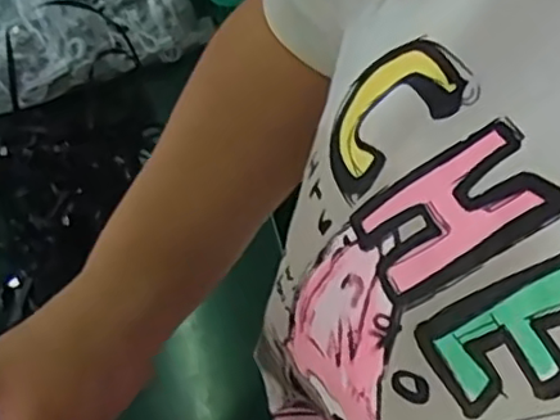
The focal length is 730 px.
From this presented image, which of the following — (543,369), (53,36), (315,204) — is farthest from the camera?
(53,36)

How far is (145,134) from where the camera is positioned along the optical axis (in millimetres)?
774

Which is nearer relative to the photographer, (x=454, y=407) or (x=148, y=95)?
(x=454, y=407)

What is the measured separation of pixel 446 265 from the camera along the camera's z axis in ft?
0.686

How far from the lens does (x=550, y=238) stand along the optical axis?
199 mm

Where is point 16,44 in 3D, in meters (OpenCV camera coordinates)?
(-0.279, -0.176, 0.744)

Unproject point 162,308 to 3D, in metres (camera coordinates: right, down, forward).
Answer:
(-0.053, 0.045, 0.330)

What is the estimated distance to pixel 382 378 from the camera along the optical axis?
0.708 ft

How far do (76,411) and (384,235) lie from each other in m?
0.148

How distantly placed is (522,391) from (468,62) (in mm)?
88

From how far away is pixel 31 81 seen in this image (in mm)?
748

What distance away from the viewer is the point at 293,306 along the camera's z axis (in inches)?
10.28

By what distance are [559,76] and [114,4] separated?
2.317ft

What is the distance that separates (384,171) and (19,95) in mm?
638

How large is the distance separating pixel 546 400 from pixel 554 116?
0.072 m

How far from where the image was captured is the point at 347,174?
0.230m

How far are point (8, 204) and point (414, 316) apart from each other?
57.8 centimetres

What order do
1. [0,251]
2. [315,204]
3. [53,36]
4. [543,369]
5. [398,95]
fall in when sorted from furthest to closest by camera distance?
[53,36] > [0,251] > [315,204] > [398,95] > [543,369]

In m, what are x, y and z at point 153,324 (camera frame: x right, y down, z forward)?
(-0.057, 0.051, 0.325)

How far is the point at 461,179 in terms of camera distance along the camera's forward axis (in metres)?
0.207

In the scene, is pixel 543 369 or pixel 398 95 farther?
pixel 398 95

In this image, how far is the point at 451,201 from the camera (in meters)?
0.208
